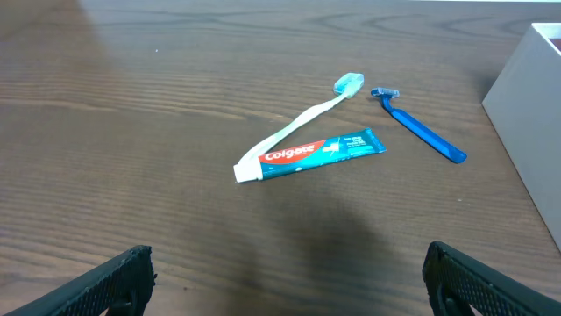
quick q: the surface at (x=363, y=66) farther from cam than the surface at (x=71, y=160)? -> yes
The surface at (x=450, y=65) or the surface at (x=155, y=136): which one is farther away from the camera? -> the surface at (x=450, y=65)
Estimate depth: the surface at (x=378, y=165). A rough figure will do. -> ~0.27 meters
